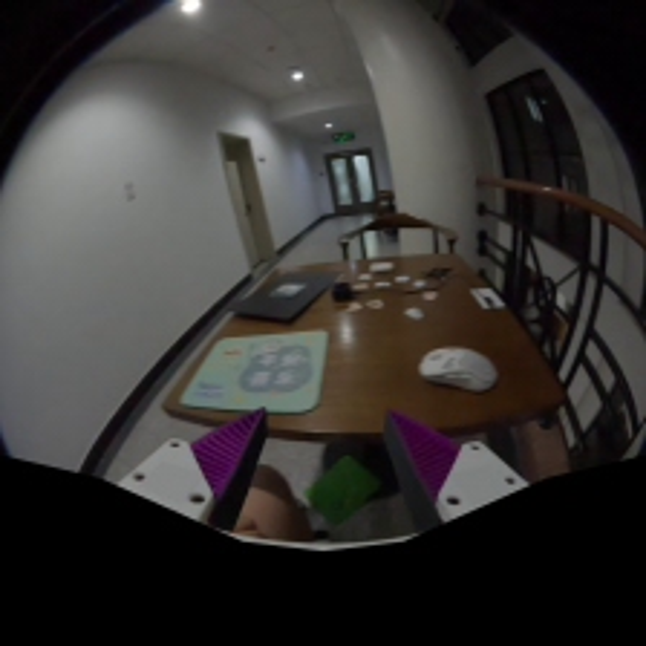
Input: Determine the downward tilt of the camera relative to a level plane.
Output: around 31 deg
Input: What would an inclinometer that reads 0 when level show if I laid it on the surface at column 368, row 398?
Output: around 0 deg
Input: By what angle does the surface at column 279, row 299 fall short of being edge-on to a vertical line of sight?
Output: around 90 deg
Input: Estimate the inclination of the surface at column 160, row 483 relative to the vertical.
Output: around 61 deg
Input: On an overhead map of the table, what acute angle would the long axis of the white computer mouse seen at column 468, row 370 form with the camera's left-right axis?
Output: around 33 deg
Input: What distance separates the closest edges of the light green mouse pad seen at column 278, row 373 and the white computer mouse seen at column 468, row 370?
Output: around 153 millimetres
